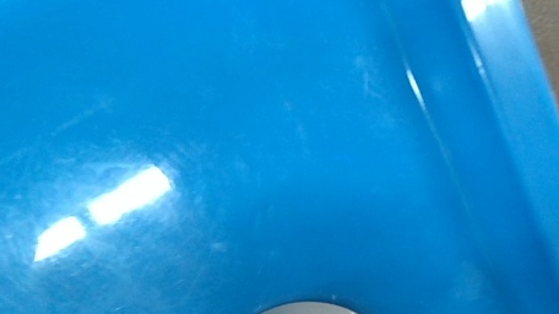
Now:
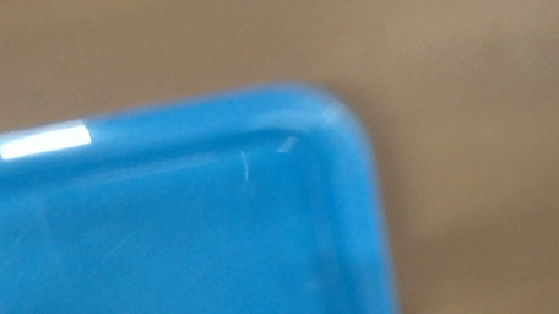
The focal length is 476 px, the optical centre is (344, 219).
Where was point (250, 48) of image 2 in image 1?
out of view
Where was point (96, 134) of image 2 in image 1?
out of view
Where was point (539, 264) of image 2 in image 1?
out of view
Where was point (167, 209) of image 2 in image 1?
[121, 14]
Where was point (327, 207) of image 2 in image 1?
out of view
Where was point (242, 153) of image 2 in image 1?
out of view
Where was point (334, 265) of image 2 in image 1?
[405, 48]
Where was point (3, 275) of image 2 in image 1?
out of view
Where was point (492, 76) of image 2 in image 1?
out of view
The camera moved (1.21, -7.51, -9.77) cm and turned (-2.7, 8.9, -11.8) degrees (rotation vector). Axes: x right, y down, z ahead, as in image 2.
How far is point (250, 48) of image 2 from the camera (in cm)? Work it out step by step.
In image 1: out of view, so can't triangulate
Depth by eye ≈ 21.1 cm
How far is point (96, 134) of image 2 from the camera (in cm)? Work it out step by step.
In image 1: out of view, so can't triangulate
Depth by eye ≈ 18.6 cm
